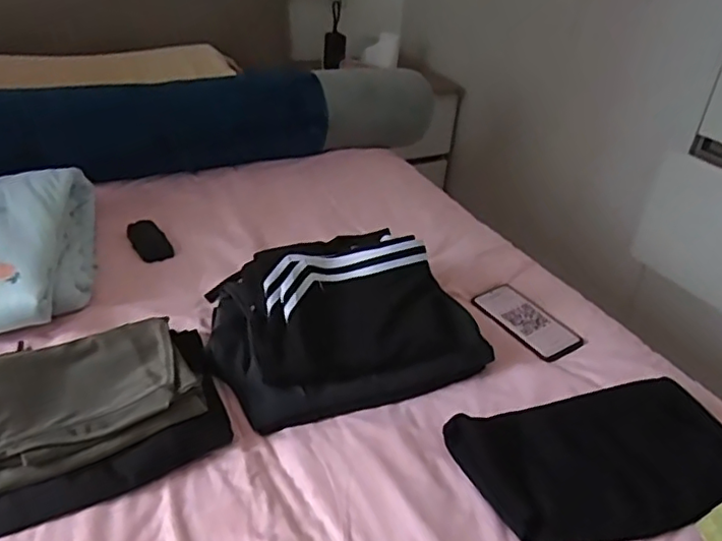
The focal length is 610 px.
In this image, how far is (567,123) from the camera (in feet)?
5.82

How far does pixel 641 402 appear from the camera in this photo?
715 millimetres

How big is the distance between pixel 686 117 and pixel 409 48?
3.610 ft

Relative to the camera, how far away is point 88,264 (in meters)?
0.95

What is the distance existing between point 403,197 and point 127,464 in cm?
75.0

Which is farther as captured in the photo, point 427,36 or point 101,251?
point 427,36

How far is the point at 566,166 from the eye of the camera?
5.938 feet

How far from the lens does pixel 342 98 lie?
4.401 feet

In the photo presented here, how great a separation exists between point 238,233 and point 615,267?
39.77 inches

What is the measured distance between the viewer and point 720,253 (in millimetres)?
1341

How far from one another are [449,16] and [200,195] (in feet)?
4.05

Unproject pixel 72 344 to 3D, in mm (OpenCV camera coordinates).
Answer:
(-342, 87, 730)

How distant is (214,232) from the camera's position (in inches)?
42.48

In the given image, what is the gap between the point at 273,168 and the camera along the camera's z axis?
1324 millimetres

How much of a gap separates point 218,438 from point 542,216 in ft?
4.82

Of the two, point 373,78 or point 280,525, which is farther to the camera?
point 373,78

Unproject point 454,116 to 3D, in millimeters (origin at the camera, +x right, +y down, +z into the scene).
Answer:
(319, -529, 2110)

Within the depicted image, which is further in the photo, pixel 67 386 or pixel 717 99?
pixel 717 99

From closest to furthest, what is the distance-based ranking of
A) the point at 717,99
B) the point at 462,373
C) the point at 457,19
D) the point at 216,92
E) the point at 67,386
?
the point at 67,386, the point at 462,373, the point at 216,92, the point at 717,99, the point at 457,19

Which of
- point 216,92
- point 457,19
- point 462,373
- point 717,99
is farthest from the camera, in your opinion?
point 457,19

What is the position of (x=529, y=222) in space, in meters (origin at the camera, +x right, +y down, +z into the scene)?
(0.535, -0.154, 1.956)

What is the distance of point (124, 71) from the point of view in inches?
59.90

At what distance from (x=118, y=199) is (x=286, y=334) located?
62.9 centimetres
